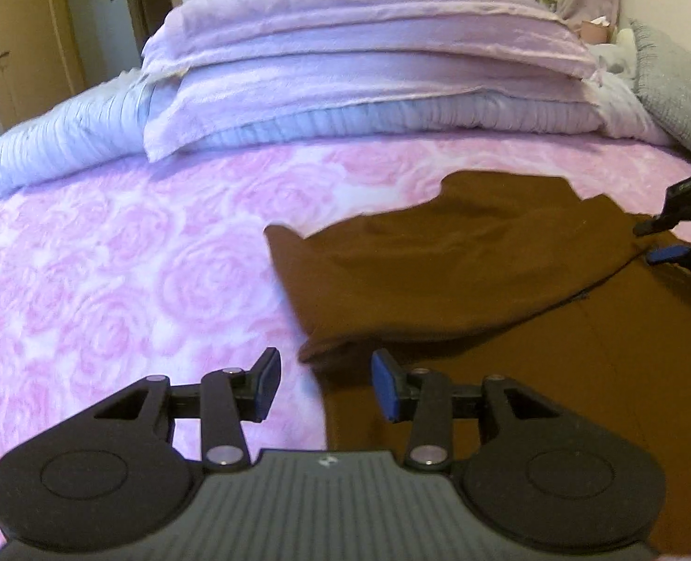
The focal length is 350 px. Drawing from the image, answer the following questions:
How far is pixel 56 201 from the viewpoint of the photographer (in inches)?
17.45

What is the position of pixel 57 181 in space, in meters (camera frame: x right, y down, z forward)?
(-0.577, -0.199, 0.500)

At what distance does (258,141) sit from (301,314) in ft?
1.146

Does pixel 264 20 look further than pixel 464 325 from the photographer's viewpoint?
Yes

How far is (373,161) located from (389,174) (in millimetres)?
36

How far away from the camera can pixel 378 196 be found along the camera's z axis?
1.233ft

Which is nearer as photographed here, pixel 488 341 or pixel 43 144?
pixel 488 341

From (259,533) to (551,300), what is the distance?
10.71 inches

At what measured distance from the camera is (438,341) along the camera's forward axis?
224mm

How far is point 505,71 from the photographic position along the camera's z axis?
431 mm

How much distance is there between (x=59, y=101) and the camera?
1.499 m

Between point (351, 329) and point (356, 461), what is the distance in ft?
0.482

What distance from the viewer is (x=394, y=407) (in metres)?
0.101

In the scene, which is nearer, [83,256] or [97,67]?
[83,256]

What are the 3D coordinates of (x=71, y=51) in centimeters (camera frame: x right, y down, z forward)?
(-192.0, -163.6, 145.9)

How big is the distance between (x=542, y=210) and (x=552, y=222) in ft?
0.074

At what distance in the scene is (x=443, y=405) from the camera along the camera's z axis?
83 millimetres

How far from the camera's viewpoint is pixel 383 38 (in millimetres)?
399

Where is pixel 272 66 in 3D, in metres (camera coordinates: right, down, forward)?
(-0.100, -0.300, 0.415)

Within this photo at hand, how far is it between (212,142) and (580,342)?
1.698 feet

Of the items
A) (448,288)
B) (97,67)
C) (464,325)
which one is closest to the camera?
(464,325)

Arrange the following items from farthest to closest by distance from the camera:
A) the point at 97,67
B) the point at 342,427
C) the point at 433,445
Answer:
the point at 97,67
the point at 342,427
the point at 433,445

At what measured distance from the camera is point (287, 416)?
20.1cm
